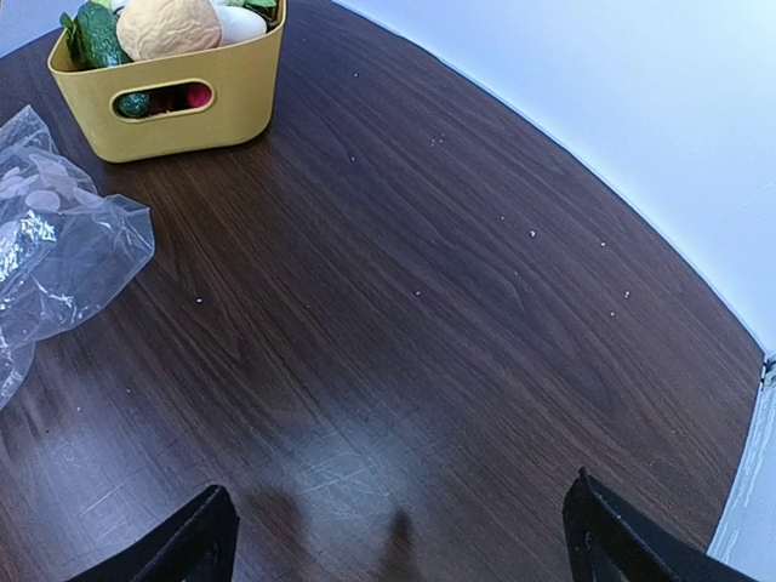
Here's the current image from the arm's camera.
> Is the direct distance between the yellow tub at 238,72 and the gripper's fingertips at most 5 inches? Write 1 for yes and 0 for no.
0
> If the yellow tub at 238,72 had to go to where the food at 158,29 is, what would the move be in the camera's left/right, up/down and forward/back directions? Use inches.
1.6 inches left / 0.4 inches up / 2.4 inches back.
